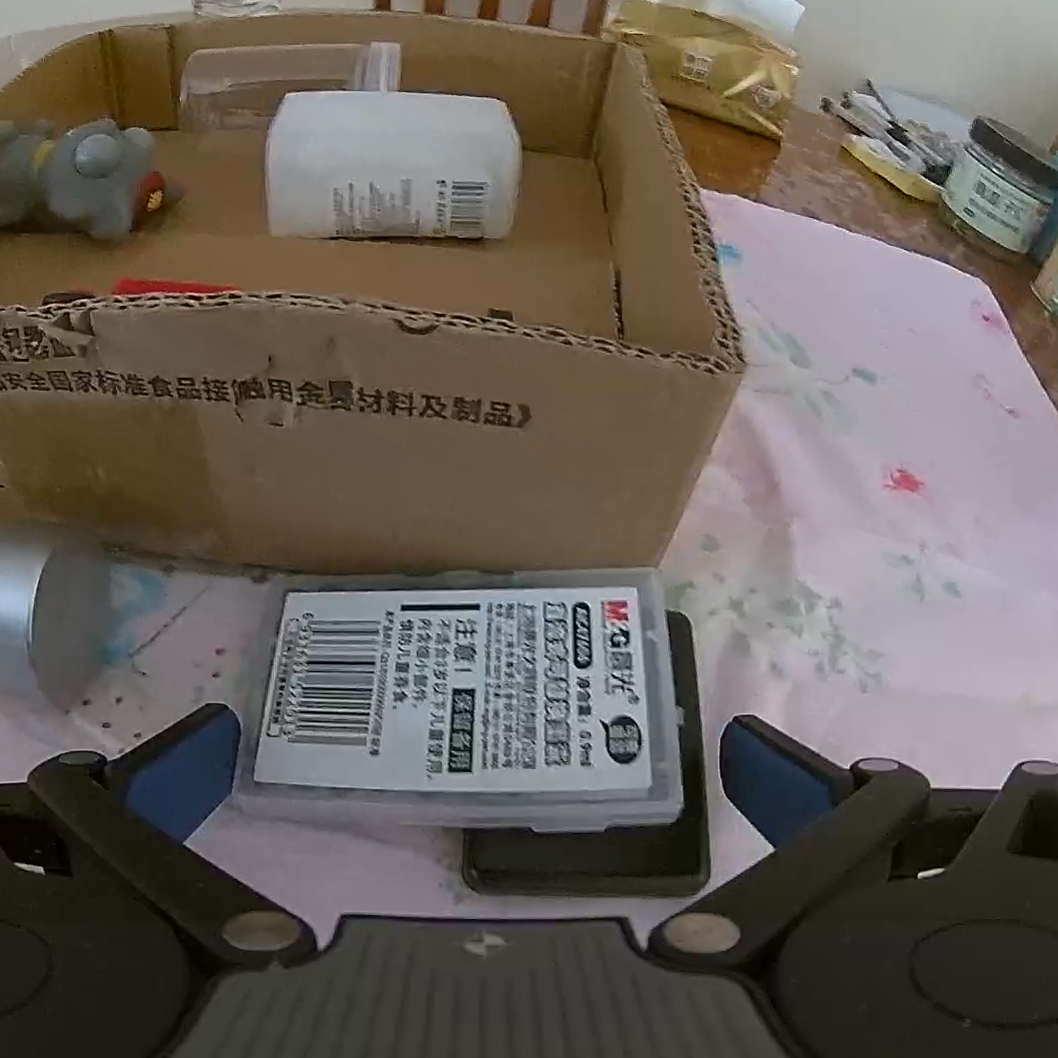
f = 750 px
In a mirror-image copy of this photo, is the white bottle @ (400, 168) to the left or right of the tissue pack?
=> Right.
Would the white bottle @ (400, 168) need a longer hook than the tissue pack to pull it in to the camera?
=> No.
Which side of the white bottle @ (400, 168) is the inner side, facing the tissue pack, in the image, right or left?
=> Right.
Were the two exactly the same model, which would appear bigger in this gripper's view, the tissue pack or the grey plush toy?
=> The grey plush toy.
